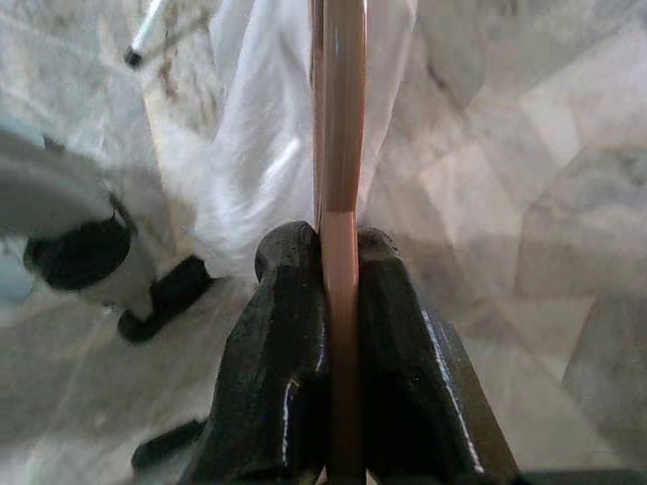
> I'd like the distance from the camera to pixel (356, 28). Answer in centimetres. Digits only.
6.6
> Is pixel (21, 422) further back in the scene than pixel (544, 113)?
Nope
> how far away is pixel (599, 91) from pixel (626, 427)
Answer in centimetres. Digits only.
67.0
